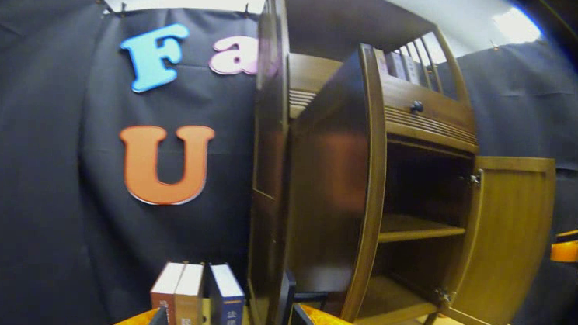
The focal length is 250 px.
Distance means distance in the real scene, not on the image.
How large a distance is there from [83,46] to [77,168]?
1.648 ft

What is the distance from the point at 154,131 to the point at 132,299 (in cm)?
69.7

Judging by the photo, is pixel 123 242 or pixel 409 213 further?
pixel 409 213

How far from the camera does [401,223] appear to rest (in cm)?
61.3

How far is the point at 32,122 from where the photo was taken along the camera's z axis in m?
0.371

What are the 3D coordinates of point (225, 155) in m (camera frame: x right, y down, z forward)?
(-0.208, -0.029, 0.809)

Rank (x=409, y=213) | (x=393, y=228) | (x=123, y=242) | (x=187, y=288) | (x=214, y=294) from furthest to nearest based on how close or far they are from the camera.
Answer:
1. (x=409, y=213)
2. (x=123, y=242)
3. (x=393, y=228)
4. (x=214, y=294)
5. (x=187, y=288)

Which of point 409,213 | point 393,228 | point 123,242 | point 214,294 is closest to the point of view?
point 214,294

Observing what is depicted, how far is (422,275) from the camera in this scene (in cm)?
65.7

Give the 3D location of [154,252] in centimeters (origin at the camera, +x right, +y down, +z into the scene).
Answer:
(-44.1, 33.4, 68.7)

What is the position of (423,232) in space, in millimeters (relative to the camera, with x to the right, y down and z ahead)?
(321, 163, 500)

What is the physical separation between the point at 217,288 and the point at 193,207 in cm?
44.1

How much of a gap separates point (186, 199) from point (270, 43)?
592 mm

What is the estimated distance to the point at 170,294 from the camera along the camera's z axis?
0.304 meters

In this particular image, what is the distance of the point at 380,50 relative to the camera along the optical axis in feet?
2.365

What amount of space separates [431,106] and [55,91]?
0.979 metres

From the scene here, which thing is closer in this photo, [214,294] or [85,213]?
[214,294]

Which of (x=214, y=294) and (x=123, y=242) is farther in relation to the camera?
(x=123, y=242)

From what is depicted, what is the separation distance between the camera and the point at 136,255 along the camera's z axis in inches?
25.84

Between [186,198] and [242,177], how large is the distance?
0.671 feet

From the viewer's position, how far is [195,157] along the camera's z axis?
30.32 inches

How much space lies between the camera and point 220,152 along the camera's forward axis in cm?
80.3

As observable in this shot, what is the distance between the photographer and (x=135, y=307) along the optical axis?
0.628m
